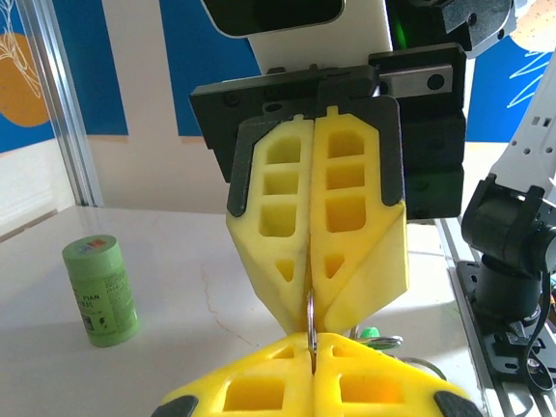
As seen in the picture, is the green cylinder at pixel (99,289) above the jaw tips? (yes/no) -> yes
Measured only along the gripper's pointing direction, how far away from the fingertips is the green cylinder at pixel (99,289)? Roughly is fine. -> 9 in
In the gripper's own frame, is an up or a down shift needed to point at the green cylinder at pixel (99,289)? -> down
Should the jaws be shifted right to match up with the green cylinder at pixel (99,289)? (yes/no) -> no
